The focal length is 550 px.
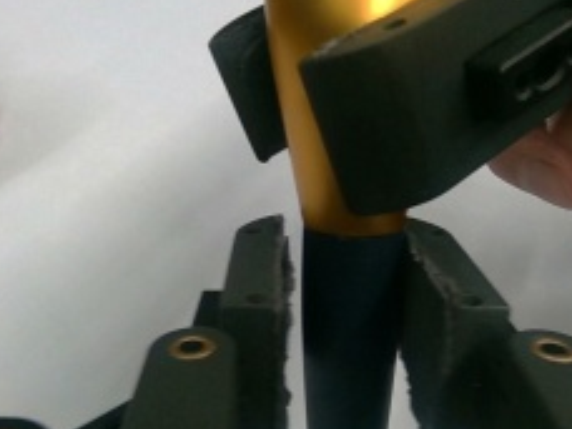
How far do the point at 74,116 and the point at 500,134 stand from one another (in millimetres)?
248

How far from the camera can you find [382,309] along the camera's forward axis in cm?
8.1

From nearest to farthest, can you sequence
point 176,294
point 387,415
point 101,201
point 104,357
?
1. point 387,415
2. point 104,357
3. point 176,294
4. point 101,201

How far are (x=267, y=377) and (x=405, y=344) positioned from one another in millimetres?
24

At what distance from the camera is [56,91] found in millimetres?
289

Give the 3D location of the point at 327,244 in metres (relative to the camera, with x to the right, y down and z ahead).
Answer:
(0.006, 0.004, 0.076)

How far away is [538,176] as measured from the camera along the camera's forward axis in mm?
118

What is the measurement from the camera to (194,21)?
35.3 cm

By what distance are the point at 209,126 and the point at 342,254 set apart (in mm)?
219

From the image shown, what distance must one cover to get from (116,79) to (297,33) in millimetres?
254

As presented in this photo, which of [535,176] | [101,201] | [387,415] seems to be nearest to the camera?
[387,415]

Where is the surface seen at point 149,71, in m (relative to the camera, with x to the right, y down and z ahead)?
(-0.077, -0.081, 0.311)

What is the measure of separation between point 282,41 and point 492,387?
53 millimetres

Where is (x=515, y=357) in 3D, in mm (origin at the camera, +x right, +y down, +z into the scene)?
(27, 17, 64)

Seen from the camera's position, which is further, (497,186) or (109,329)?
(497,186)

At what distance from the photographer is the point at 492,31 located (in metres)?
0.07

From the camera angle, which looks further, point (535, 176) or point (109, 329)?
point (109, 329)

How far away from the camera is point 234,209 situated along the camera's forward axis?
0.808ft

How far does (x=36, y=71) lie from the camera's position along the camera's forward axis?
0.30 metres

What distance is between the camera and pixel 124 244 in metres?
0.23

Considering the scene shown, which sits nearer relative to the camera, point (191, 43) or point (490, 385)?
point (490, 385)

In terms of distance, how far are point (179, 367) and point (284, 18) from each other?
0.151 feet

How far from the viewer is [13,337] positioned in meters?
0.19
